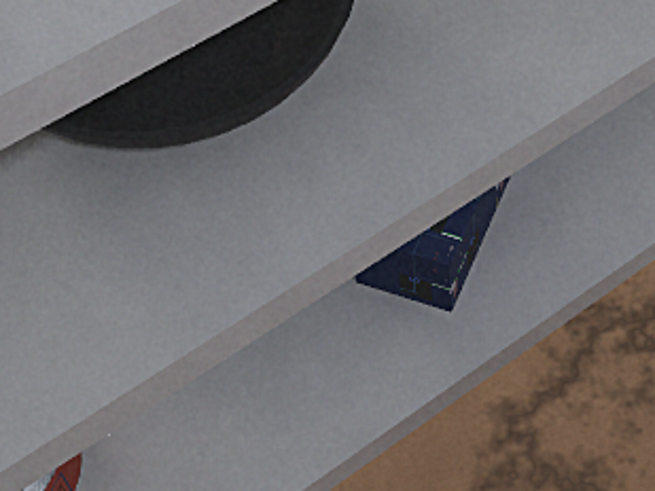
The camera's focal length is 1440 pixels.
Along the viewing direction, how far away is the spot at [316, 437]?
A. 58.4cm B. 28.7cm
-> A
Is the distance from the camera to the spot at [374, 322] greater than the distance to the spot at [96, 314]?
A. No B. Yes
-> B
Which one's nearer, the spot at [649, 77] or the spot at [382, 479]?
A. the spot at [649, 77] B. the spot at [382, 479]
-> A
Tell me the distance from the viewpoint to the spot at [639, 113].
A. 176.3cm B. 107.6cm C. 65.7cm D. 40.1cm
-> C
